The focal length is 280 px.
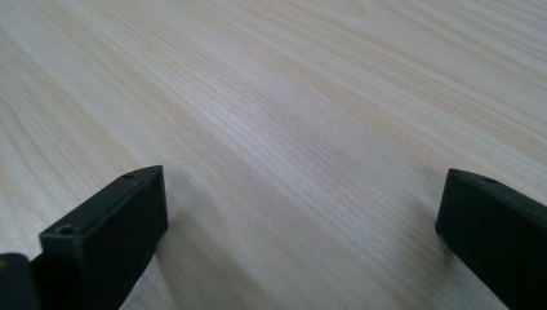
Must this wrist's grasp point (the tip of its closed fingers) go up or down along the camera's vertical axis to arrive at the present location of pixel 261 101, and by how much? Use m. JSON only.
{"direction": "up", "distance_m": 0.030}

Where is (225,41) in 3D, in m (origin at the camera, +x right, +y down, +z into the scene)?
(-0.024, -0.057, 0.141)

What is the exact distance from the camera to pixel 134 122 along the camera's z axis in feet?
0.39

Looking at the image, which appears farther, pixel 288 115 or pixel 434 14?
pixel 434 14

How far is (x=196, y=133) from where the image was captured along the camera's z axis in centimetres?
11.7

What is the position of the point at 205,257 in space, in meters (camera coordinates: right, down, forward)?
(-0.023, 0.035, 0.095)

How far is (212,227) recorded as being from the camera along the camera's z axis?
3.93 inches

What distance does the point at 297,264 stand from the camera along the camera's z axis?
95 millimetres

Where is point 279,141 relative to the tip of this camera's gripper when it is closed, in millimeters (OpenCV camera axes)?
(-6, -12, 3)

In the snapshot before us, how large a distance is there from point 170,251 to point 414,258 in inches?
3.29

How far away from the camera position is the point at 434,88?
0.416 feet

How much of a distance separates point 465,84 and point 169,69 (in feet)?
0.45

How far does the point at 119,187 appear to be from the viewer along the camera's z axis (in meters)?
0.07

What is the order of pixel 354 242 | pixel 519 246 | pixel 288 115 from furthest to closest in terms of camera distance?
pixel 288 115 → pixel 354 242 → pixel 519 246

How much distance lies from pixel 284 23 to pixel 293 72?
3.4 centimetres

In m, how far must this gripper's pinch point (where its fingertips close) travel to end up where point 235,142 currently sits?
0.03

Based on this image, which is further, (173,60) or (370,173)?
(173,60)

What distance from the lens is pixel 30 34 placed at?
14.4 centimetres

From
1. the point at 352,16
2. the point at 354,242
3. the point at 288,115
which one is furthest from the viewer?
the point at 352,16

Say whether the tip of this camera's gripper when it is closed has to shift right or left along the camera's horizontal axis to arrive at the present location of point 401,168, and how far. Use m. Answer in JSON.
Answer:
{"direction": "right", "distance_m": 0.042}

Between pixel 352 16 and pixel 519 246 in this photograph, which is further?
pixel 352 16

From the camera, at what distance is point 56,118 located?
0.12m

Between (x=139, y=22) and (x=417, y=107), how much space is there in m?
0.14

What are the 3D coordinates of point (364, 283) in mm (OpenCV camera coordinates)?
(30, 42, 92)

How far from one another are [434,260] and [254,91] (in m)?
0.10

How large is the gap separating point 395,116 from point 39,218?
14.4cm

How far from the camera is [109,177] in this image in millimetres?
108
